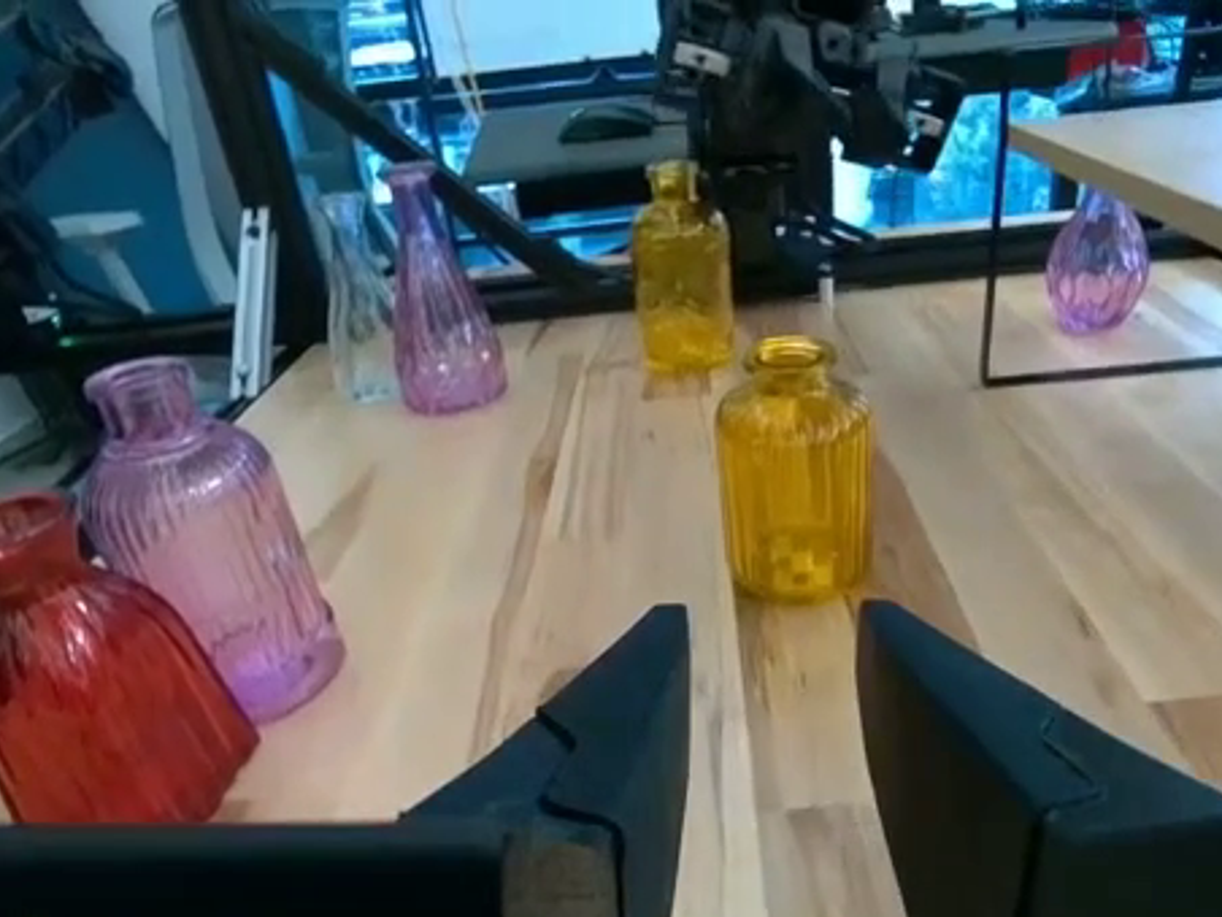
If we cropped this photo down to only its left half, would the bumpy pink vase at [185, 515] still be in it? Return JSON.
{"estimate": "yes"}
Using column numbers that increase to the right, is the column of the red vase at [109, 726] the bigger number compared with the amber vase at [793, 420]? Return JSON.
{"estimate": "no"}
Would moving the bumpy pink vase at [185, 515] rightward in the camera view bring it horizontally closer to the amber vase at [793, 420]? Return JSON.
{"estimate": "yes"}
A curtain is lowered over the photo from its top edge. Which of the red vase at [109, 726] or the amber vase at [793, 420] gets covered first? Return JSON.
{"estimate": "the amber vase"}
